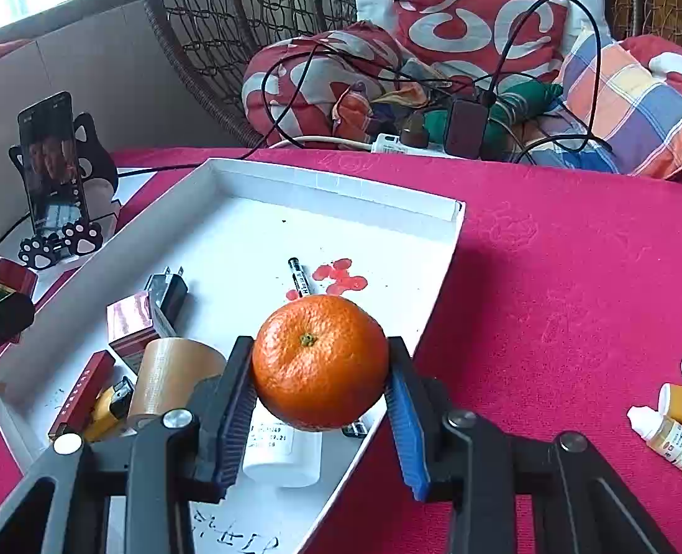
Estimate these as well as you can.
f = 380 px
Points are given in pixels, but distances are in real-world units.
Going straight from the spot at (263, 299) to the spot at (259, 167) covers 132 mm.
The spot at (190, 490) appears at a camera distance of 64 mm.
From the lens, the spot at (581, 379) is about 193 mm away.
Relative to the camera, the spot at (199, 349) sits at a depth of 193 mm.
